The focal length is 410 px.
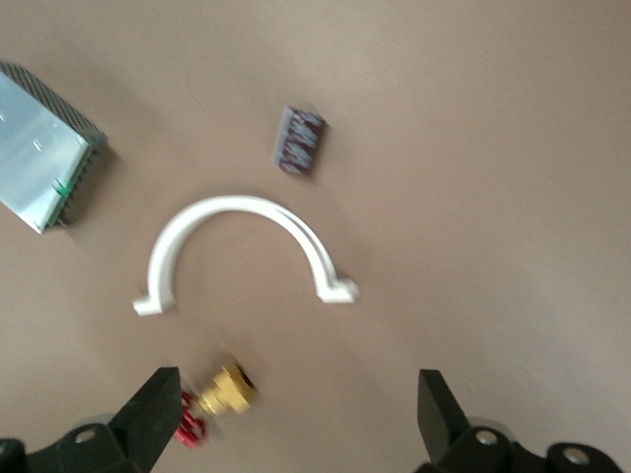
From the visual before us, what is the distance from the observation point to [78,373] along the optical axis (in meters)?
0.42

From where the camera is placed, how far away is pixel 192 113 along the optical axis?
350 millimetres

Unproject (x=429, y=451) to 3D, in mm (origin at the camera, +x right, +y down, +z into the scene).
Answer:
(37, 71, 131)

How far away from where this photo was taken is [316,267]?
1.067 feet

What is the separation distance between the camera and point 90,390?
1.389 feet

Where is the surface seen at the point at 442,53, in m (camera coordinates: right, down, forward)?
(0.095, -0.137, 0.300)

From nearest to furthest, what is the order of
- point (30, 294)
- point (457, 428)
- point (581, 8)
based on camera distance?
point (457, 428), point (581, 8), point (30, 294)

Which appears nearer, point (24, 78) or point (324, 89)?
point (324, 89)

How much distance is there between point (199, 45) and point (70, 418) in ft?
1.33

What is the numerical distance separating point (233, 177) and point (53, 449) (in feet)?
0.88

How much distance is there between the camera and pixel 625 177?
0.940ft

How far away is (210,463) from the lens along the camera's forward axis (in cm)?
40.6

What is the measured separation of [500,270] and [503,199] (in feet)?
0.18

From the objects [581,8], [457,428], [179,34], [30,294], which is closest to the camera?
[457,428]

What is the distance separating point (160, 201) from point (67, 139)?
0.287ft

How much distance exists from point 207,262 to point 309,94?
173 millimetres

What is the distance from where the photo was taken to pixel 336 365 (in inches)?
14.15

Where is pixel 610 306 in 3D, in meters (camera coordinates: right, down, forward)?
(0.227, 0.054, 0.303)

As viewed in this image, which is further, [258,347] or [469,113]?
[258,347]

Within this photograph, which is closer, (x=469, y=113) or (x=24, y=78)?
(x=469, y=113)

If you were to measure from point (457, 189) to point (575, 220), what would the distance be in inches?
3.54

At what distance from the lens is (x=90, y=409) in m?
0.43

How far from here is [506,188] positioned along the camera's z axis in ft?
1.00
